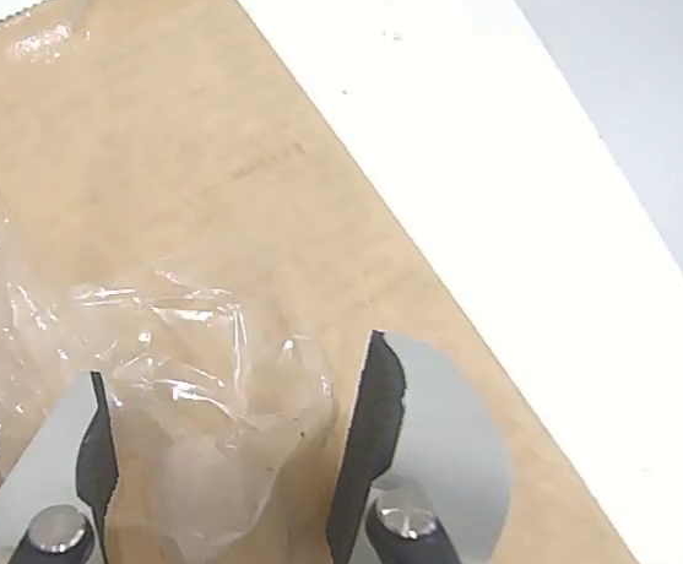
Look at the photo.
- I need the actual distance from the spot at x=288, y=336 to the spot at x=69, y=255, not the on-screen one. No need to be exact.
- Around 0.06 metres, point to point.
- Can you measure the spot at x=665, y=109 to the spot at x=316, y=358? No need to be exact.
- About 1.40 metres apart.
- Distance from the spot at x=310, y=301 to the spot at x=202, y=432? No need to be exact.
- Roughly 0.04 metres in a straight line.
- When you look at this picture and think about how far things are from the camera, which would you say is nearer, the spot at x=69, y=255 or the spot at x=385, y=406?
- Pretty sure it's the spot at x=385, y=406.
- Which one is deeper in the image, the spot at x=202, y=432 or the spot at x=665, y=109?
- The spot at x=665, y=109 is farther.
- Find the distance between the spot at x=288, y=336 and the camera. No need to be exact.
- It's about 0.14 metres away.
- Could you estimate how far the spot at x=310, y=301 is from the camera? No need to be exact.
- Depth: 0.15 metres.
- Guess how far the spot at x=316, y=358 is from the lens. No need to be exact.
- Close to 0.14 metres.
